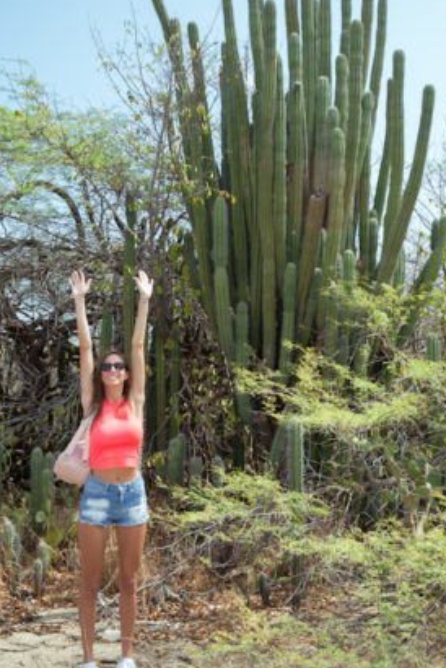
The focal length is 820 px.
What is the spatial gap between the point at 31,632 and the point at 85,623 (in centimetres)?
87

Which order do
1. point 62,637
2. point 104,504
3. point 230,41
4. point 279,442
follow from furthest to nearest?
point 230,41 → point 279,442 → point 62,637 → point 104,504

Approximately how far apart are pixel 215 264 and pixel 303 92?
4.82 ft

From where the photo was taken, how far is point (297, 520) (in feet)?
15.1

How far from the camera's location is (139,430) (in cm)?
361

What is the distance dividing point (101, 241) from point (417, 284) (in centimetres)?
259

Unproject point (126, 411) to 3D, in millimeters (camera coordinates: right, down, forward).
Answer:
(-428, 341, 3666)

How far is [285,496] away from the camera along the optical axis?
4423 mm

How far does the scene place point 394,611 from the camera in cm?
373

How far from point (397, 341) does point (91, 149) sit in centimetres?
284

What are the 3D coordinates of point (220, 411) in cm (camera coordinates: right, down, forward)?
(-2, 59, 634)

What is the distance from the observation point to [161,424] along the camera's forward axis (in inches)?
249

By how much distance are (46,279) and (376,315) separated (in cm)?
311

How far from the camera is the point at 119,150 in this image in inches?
253

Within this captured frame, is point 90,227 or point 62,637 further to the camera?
point 90,227

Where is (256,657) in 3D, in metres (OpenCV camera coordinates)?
(0.16, 1.54, 3.98)

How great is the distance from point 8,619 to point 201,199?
307 cm

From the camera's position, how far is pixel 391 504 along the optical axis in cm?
519

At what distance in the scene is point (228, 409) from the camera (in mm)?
6136

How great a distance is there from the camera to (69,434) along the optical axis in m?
6.83

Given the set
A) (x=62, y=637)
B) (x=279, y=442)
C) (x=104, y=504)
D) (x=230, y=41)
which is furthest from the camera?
(x=230, y=41)

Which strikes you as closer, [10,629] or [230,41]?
[10,629]

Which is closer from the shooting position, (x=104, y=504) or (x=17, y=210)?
(x=104, y=504)
